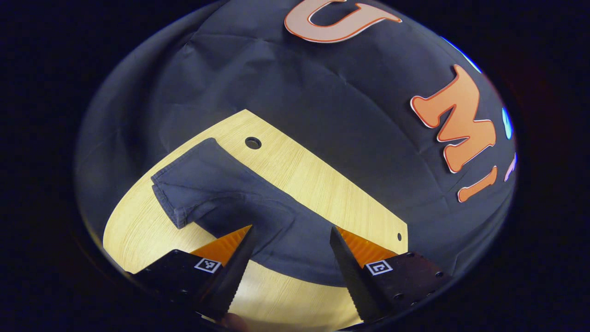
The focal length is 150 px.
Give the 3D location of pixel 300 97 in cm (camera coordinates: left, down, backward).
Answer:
(-2.2, -27.9, -45.8)

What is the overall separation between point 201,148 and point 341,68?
48.6 centimetres

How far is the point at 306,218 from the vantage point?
1.320ft

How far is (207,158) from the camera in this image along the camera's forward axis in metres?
0.357

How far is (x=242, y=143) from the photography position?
473mm

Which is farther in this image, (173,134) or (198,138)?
(173,134)

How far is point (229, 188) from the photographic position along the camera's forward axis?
0.342 metres

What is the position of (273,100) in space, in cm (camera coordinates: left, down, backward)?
(8.1, -30.1, -50.9)

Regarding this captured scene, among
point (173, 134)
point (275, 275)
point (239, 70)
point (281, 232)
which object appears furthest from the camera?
point (173, 134)

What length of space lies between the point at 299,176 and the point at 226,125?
34.5 centimetres

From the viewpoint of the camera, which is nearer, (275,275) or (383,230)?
(275,275)

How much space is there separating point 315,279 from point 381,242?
1.373ft

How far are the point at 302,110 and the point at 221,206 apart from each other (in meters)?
0.438

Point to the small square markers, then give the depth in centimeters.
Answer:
[206, 265], 5.8 centimeters

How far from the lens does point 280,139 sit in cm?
59.5

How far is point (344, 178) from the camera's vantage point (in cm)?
66.2

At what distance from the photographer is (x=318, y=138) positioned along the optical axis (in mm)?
560

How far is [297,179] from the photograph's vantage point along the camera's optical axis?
0.500 m
